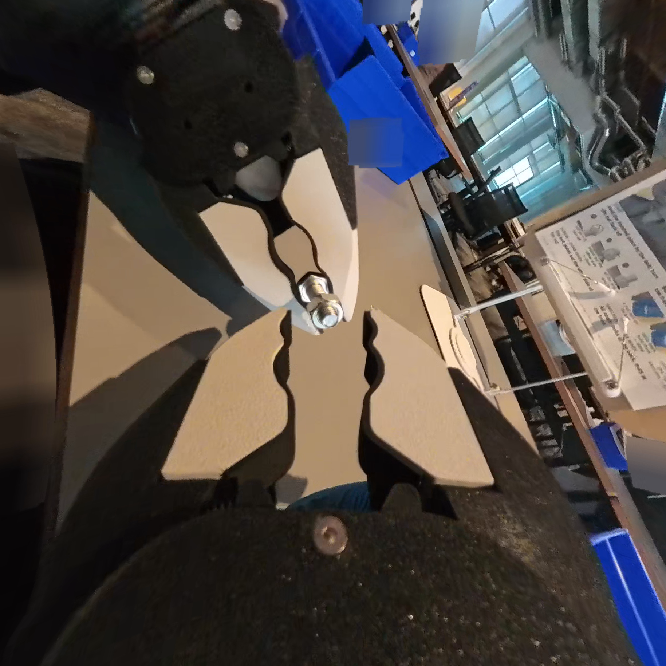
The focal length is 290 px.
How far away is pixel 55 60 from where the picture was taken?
125 mm

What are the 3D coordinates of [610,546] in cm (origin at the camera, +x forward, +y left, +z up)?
(37.9, -34.9, -26.7)

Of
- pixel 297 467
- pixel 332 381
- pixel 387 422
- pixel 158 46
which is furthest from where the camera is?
pixel 332 381

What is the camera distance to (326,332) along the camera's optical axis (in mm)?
254

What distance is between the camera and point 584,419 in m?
1.598

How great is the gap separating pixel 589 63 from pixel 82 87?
7.796 m

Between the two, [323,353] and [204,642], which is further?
[323,353]

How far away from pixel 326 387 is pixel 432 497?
16.6 centimetres

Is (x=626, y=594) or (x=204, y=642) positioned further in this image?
(x=626, y=594)

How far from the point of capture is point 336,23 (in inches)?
18.89

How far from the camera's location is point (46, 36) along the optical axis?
0.112 m

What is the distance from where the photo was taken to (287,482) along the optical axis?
0.173m

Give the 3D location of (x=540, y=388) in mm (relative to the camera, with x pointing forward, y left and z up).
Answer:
(1638, -1141, -303)

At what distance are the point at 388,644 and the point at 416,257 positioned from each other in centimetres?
53.0

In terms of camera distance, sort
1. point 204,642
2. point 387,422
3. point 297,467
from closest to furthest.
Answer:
point 204,642 < point 387,422 < point 297,467

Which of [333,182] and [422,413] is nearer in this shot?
[422,413]

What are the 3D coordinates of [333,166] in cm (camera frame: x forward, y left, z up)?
(13.8, 0.0, 7.9)

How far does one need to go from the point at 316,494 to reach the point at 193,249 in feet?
0.567

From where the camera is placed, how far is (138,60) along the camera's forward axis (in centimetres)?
11.1

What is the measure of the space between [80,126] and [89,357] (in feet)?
4.069

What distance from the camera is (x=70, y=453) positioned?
111mm

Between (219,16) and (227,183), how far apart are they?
0.057m

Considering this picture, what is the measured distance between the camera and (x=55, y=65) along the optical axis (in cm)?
12.9
